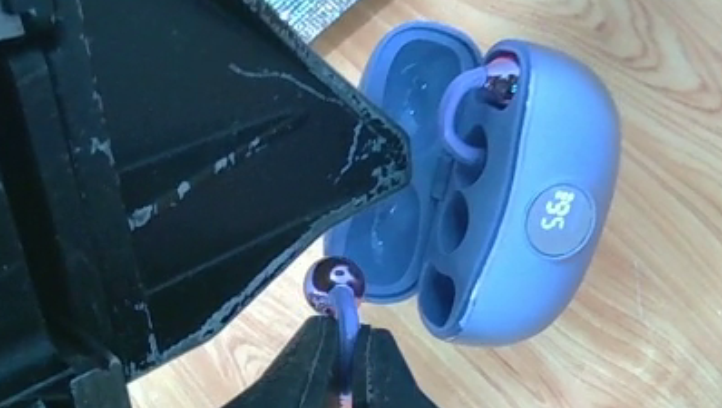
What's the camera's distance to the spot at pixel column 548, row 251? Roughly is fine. Approximately 15 centimetres.
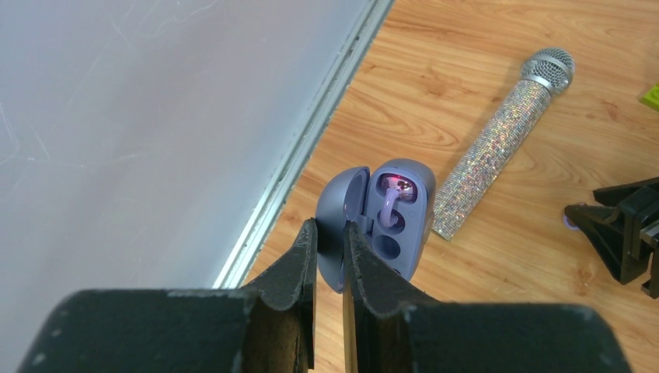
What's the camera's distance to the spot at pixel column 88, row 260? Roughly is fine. Approximately 30 centimetres.
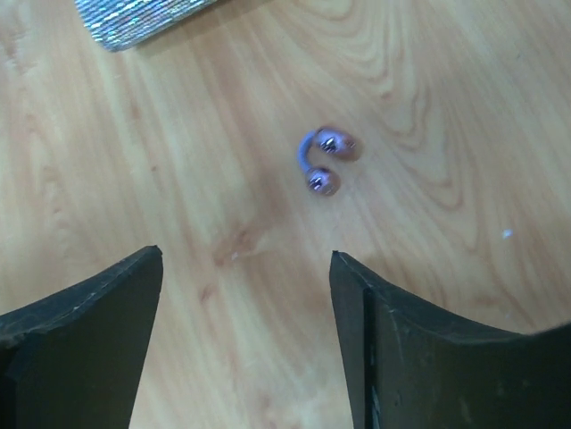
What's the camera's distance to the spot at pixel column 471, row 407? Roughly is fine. Approximately 6 centimetres.
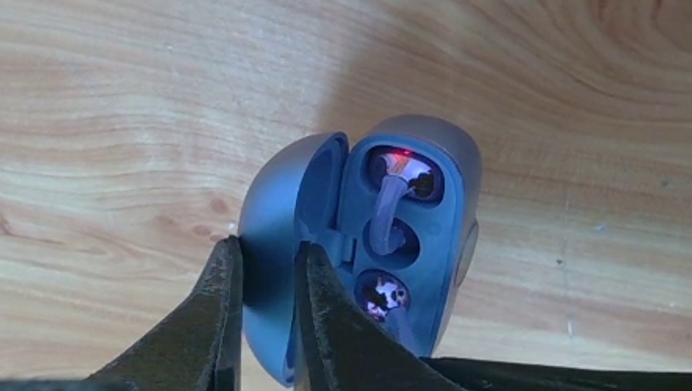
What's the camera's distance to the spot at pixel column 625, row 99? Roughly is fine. Approximately 18 centimetres.
